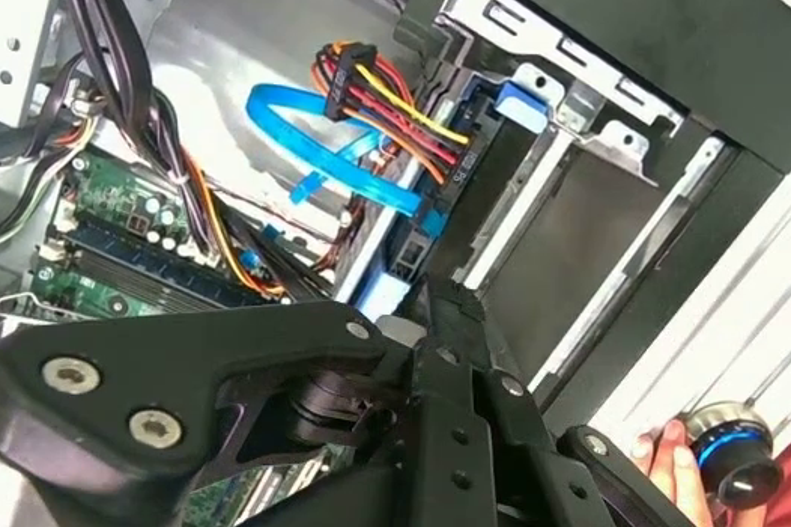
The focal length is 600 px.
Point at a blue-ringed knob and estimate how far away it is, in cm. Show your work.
Location: (731, 456)
Edges: (718, 402), (753, 508)
Size in pixels = √((753 − 718)² + (508 − 402)²) = 112 px
Real size ≈ 7.8 cm
Depth = focal length × real size ÷ size in pixels = 600 × 7.8 ÷ 112 = 41.8 cm
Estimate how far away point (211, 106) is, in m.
0.331
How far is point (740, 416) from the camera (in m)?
0.435
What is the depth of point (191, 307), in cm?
35.9
